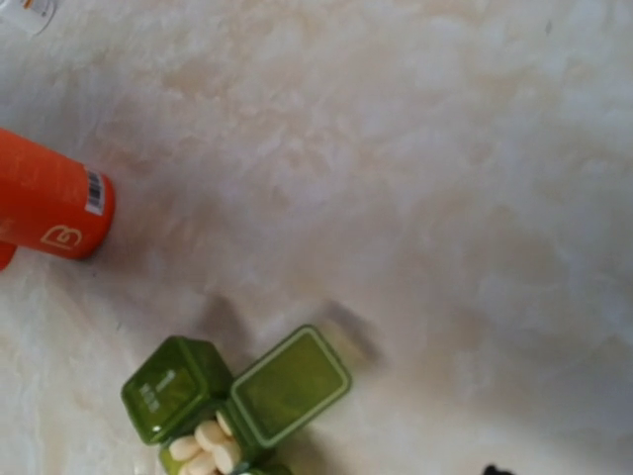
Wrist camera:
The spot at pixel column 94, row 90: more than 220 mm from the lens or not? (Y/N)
Y

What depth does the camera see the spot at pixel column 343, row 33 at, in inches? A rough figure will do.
The depth is 9 in.

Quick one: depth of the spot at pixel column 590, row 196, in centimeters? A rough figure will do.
Close to 15 cm.

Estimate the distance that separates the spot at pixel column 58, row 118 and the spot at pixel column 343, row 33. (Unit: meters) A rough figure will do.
They're about 0.21 m apart.

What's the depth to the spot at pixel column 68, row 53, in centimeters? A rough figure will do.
34 cm or so.

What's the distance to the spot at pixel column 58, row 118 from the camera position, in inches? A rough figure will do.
13 in or so.

